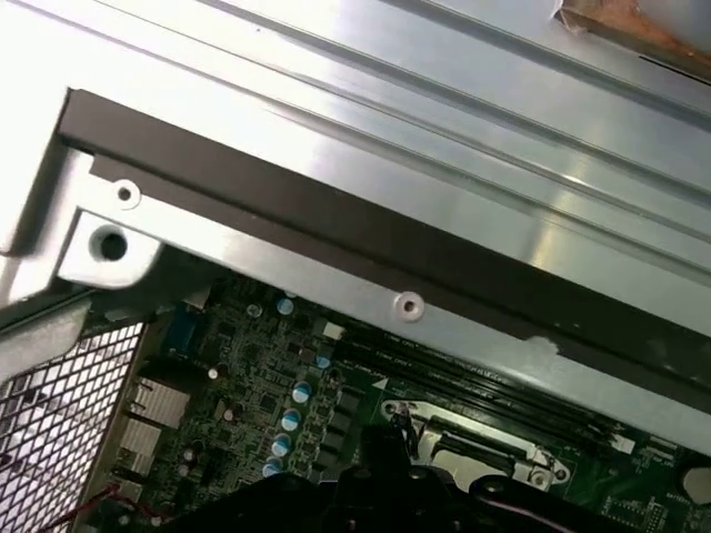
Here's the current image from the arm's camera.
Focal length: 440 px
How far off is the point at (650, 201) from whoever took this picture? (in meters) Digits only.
0.240

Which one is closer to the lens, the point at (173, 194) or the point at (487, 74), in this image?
point at (173, 194)

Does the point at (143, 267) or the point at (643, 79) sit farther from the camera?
point at (643, 79)

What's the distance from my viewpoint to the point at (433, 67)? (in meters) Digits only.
0.239

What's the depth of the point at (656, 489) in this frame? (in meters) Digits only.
0.225

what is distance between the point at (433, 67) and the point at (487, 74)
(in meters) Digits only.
0.029

